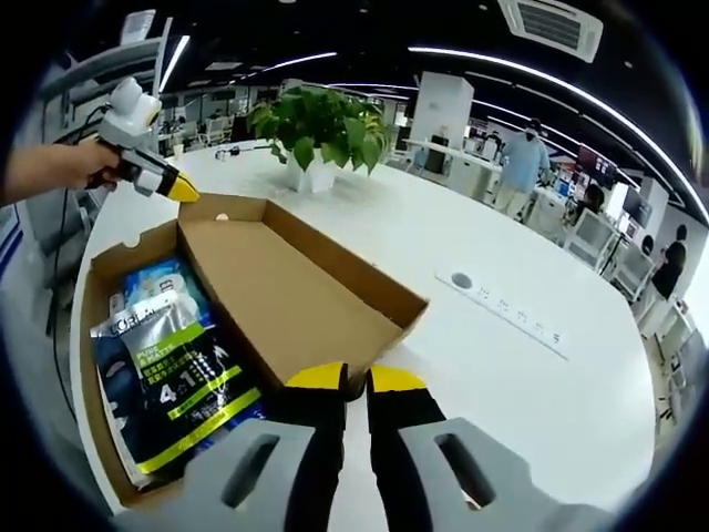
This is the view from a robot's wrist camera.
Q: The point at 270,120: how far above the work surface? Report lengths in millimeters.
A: 196
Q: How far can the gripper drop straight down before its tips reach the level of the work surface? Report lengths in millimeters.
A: 102
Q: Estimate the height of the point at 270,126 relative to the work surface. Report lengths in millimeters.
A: 182
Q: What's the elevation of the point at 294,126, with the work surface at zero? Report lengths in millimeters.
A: 183
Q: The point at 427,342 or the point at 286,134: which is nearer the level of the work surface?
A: point at 427,342
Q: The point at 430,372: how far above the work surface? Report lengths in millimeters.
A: 0
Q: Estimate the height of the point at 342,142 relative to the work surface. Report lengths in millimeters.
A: 150
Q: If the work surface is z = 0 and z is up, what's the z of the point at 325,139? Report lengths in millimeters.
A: 154
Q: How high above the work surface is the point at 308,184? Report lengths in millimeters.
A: 25
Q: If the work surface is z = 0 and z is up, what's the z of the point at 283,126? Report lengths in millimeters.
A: 183
